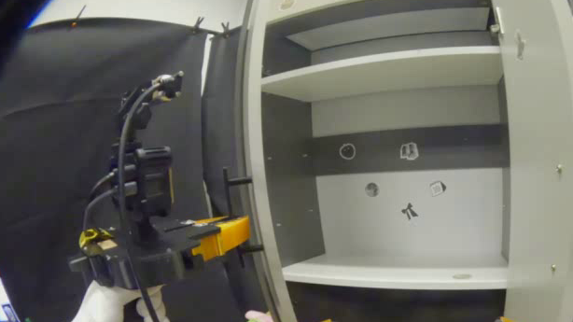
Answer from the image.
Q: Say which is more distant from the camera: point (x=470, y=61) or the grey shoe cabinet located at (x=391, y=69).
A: The grey shoe cabinet located at (x=391, y=69), it's more distant.
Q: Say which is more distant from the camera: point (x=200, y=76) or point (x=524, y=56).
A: Looks like point (x=200, y=76).
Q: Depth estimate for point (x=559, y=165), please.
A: That's 0.169 meters.
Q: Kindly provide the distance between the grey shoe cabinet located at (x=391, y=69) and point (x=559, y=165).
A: Just about 0.395 meters.
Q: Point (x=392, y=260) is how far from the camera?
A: Around 0.659 meters.
